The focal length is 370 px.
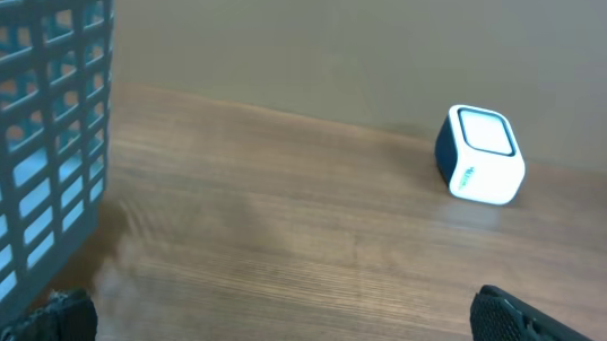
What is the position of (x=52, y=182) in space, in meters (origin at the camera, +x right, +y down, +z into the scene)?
(-0.156, 0.007, 0.218)

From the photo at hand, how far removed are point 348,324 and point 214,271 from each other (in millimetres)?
121

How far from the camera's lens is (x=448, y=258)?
0.391 m

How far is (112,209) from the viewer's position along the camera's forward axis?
35.0 centimetres

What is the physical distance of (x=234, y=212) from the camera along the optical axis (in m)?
0.383

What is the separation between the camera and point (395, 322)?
1.009 ft

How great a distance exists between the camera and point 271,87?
1.991 ft

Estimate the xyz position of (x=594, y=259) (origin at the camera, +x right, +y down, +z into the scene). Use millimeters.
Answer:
(341, 105, 442)

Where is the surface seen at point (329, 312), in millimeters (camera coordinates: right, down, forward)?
(21, 118, 303)

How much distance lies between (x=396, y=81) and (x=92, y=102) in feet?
1.527

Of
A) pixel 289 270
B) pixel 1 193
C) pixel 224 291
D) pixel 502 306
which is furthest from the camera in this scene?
pixel 289 270

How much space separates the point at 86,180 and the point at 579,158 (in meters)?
0.750

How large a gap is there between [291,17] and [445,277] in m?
0.412

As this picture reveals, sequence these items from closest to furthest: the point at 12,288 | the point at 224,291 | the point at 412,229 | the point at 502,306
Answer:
the point at 502,306 → the point at 12,288 → the point at 224,291 → the point at 412,229

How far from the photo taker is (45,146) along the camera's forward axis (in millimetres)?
202

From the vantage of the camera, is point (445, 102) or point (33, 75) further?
point (445, 102)

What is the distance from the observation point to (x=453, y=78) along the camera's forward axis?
1.933ft

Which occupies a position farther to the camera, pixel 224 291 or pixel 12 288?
pixel 224 291

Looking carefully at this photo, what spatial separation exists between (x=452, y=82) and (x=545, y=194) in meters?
0.217

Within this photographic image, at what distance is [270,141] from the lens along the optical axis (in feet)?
1.736

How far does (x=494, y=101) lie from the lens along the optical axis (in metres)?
0.606

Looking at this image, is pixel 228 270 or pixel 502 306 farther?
pixel 228 270

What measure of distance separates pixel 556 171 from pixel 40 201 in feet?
2.381
